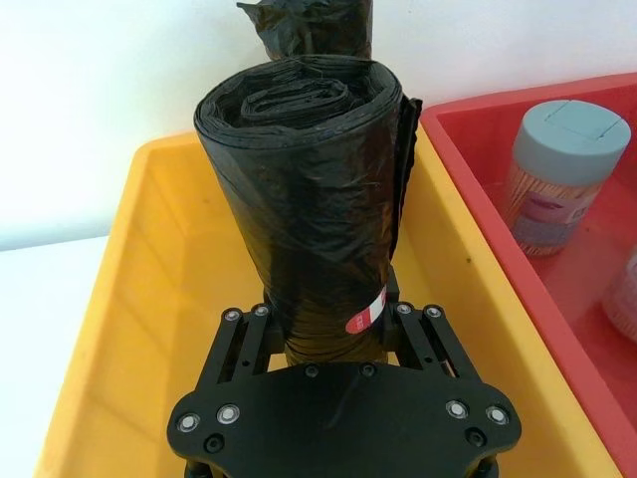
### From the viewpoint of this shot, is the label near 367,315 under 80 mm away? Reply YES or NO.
NO

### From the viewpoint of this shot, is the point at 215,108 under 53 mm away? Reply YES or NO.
NO

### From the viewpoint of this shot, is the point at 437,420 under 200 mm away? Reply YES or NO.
YES

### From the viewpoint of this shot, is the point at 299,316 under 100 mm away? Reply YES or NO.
NO

